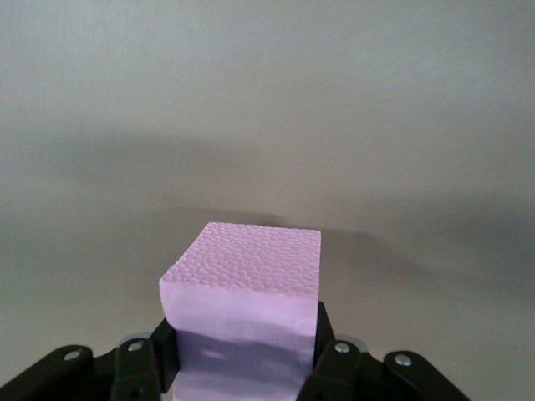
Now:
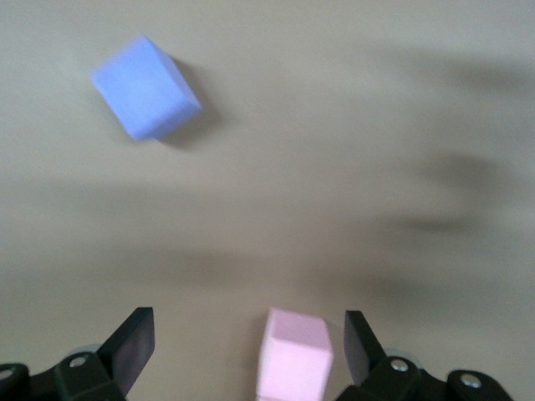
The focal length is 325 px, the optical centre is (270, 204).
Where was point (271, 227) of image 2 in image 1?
[326, 129]
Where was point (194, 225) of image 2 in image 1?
[196, 114]
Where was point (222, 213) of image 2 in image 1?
[245, 96]
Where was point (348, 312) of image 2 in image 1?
on the gripper
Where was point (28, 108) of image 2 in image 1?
out of view
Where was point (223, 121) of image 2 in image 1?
out of view
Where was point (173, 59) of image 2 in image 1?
out of view
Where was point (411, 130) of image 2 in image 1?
out of view
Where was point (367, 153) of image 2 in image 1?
out of view
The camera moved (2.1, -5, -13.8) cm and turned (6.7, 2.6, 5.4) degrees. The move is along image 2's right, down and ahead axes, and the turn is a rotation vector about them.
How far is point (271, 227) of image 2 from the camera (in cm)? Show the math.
In image 1: (326, 129)
Lens distortion: small
Without the rotation = (326, 129) rotated by (-6.7, -2.6, -5.4) degrees = (305, 164)
Disparity in y = 164 − 227 = -63 px
Pixels from centre = 164 − 204 = -40 px
Depth = (focal length × move down − pixels from centre × move ahead) ÷ disparity = (325 × (-5) − (-40) × (-13.8)) ÷ (-63) = (-1625 − 552) ÷ (-63) = -2177 ÷ (-63) = 34.6 cm
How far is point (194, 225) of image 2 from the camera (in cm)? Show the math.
In image 1: (196, 114)
Lens distortion: small
Without the rotation = (196, 114) rotated by (-6.7, -2.6, -5.4) degrees = (176, 161)
Disparity in y = 161 − 225 = -64 px
Pixels from centre = 161 − 204 = -43 px
Depth = (focal length × move down − pixels from centre × move ahead) ÷ disparity = (325 × (-5) − (-43) × (-13.8)) ÷ (-64) = (-1625 − 593.4) ÷ (-64) = -2218.4 ÷ (-64) = 34.7 cm
